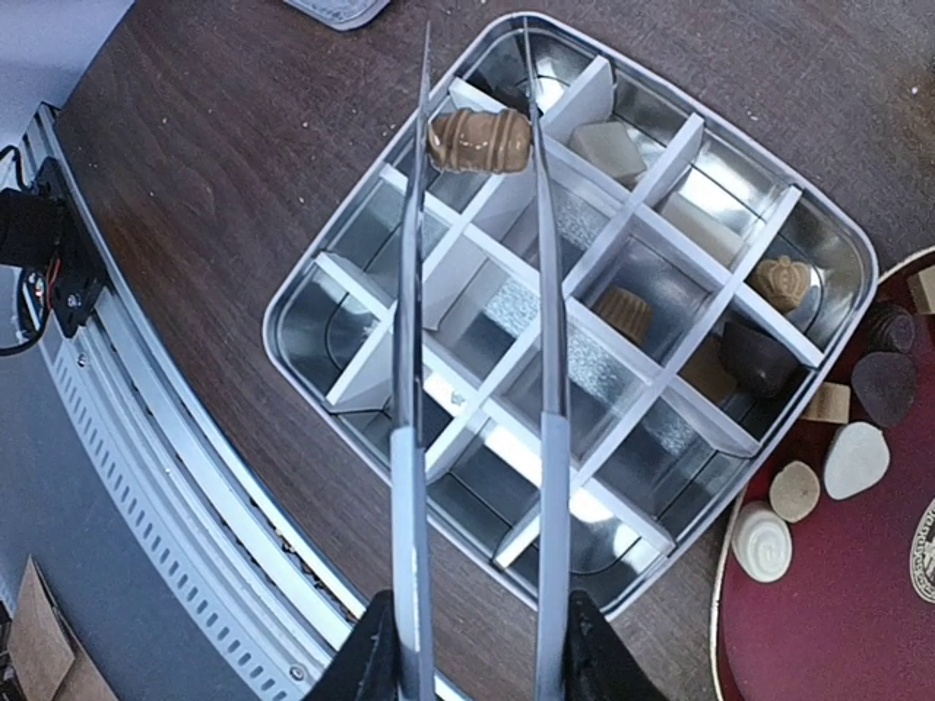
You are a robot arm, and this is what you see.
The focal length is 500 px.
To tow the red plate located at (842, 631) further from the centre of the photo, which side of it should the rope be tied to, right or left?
right

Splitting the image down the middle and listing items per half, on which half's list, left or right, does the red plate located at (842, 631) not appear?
left

